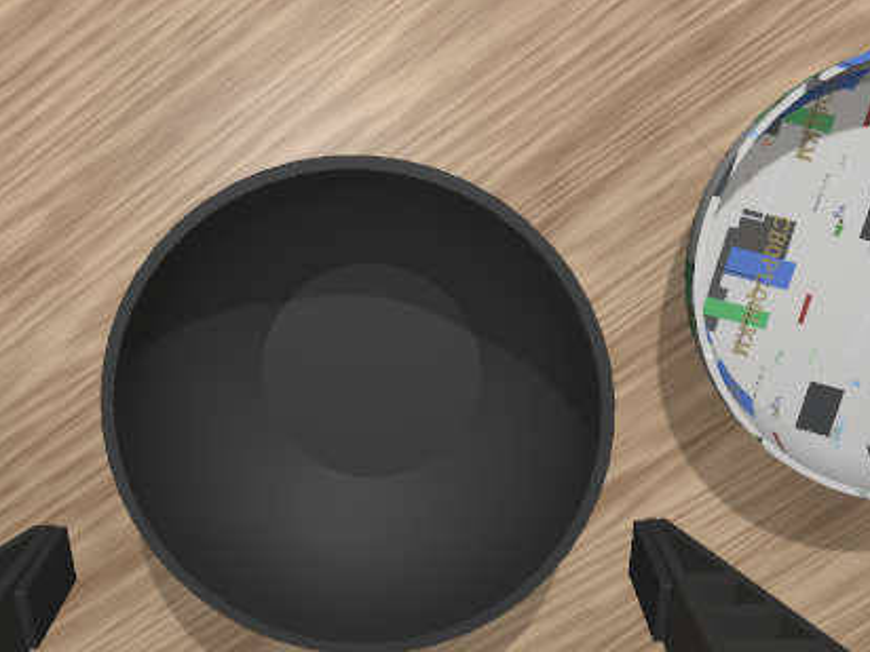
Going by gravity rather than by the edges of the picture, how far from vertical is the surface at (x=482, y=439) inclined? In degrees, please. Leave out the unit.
59
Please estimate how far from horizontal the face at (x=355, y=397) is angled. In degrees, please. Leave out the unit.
0
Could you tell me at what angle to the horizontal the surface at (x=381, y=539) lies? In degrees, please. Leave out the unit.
40
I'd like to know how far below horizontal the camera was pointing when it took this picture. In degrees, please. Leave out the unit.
79
